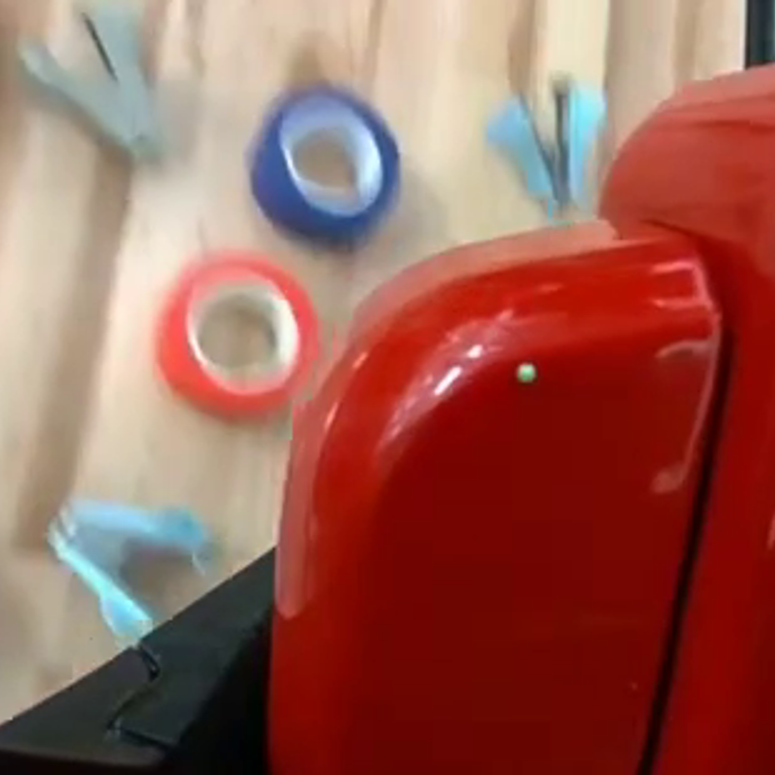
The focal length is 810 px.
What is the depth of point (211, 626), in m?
0.08
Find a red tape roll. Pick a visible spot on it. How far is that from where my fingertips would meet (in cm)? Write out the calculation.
Where the fingertips would meet: pixel (473, 600), depth ≈ 11.0 cm
Red tape roll: pixel (233, 278), depth ≈ 32.8 cm
Ahead = object depth − fingertip depth = 32.8 − 11.0 = 21.8 cm
Right of the fingertips ≈ -7.7 cm
Down from the fingertips ≈ -9.2 cm
Total distance = √(ahead² + right² + down²) = √(21.8² + (-7.7)² + (-9.2)²) = 24.9 cm
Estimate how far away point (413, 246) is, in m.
0.39
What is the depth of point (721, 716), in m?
0.06
